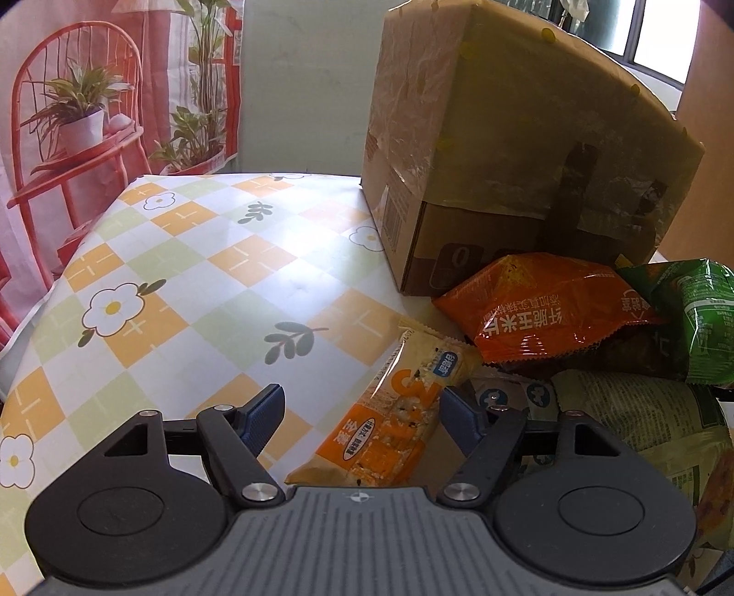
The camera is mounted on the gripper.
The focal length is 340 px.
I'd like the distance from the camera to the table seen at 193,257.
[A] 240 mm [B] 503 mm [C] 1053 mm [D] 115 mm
A
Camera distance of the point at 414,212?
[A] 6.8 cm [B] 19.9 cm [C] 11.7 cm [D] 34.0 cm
B
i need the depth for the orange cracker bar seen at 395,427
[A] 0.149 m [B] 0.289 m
A
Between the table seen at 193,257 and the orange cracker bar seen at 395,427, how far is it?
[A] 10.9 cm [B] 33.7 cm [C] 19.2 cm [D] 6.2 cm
C
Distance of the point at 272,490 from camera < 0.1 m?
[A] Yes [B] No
A
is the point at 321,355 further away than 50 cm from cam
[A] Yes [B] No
B
